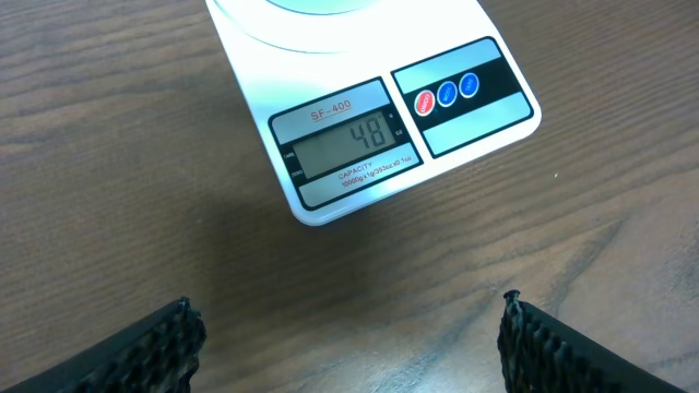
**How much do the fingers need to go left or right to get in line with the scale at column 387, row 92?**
2.0 cm to the right.

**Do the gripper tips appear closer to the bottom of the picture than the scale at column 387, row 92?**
Yes.

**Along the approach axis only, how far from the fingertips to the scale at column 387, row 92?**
Close to 13.2 cm.

